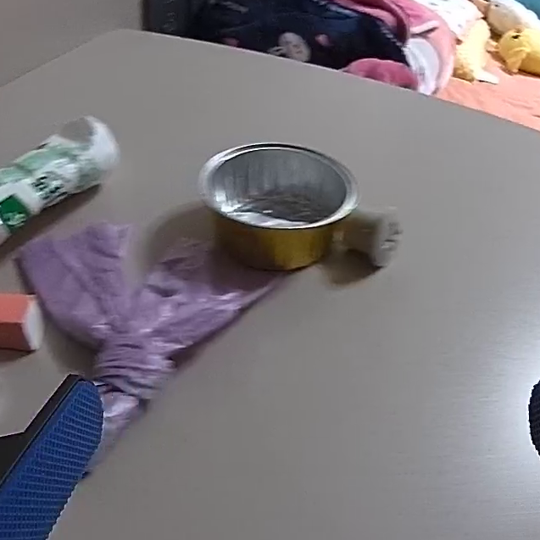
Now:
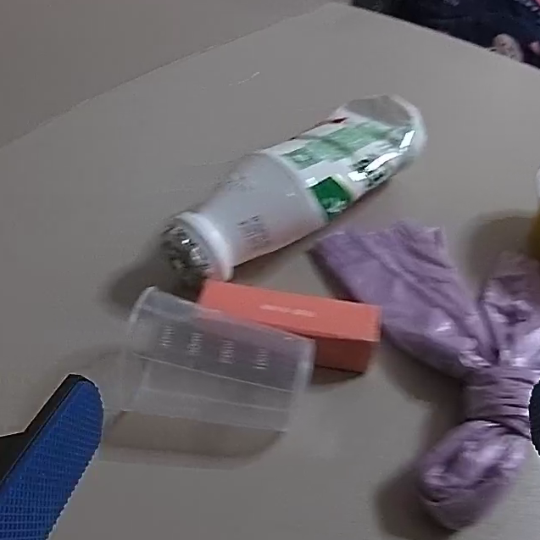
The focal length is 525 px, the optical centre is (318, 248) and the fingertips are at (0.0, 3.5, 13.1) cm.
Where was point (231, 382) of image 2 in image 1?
out of view
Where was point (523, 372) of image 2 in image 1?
[136, 339]
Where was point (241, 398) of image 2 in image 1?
out of view
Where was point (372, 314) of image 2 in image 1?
[29, 302]
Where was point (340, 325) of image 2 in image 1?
[3, 312]
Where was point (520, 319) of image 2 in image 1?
[170, 295]
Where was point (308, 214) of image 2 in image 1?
out of view
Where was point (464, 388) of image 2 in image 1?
[95, 356]
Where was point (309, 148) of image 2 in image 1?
[0, 175]
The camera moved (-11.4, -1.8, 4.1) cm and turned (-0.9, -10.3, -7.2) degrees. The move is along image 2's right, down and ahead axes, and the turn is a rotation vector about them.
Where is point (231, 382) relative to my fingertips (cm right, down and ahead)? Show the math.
Match in image 1: out of view, so can't triangulate
Depth by eye ~ 17.1 cm
Right of the camera ~ -2.9 cm
Down from the camera ~ 4.5 cm
Offset = (right, down, depth) - fingertips = (-2.9, 4.5, 17.1) - (0.0, 3.5, 13.1) = (-2.9, 1.0, 4.0) cm
Between the fingers? no
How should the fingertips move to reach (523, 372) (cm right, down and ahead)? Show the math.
Match in image 1: (136, 339)
Lens distortion: too large to triangulate
Depth by eye ~ 17.4 cm
Right of the camera ~ 7.3 cm
Down from the camera ~ 4.4 cm
Offset = (right, down, depth) - fingertips = (7.3, 4.4, 17.4) - (0.0, 3.5, 13.1) = (7.3, 0.9, 4.3) cm
Between the fingers? no
